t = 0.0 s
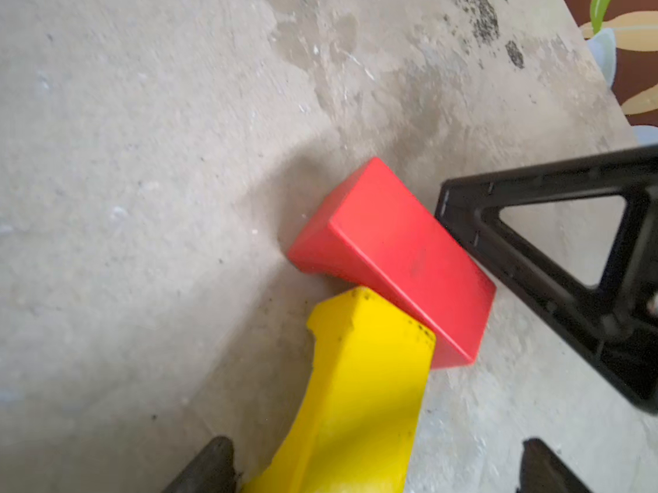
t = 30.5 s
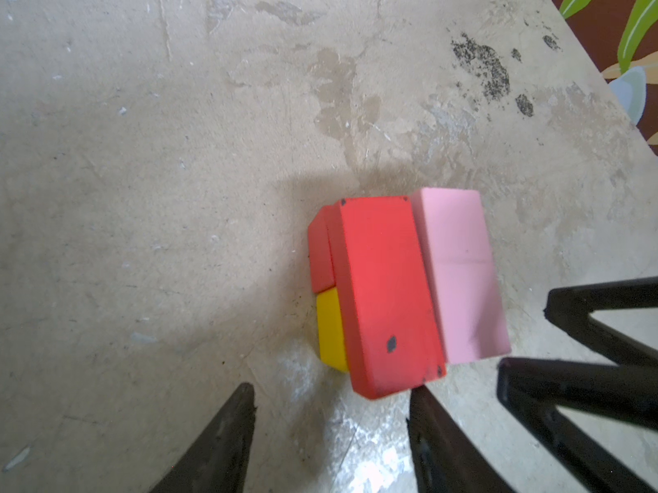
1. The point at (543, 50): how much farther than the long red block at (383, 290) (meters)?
0.152
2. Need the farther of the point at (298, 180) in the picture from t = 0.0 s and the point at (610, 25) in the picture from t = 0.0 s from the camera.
point at (610, 25) in the picture from t = 0.0 s
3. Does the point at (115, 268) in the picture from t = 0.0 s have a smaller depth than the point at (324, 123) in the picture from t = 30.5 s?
Yes
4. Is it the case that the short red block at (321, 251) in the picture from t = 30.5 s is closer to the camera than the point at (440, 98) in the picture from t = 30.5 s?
Yes
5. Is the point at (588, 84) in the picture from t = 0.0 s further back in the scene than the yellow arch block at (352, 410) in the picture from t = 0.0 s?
Yes
